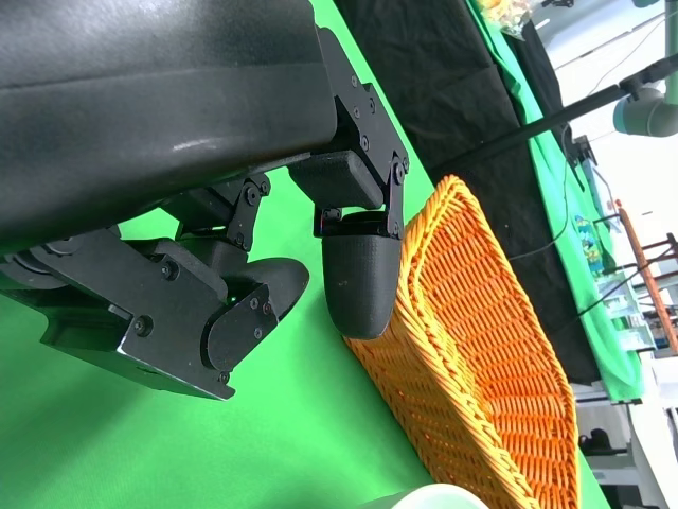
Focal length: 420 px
Let me know the depth of point (479, 235). Give it in cm. No need to be exact. Number only. 39
Can you tell how far point (554, 153) is from the camera, in cm? No need to be exact. Number only. 84
how far point (479, 235) from point (592, 339)
Give it in cm. No need to be exact. Number only. 64
what depth is point (317, 250) at
Give it in cm. No need to be exact. Number only. 32
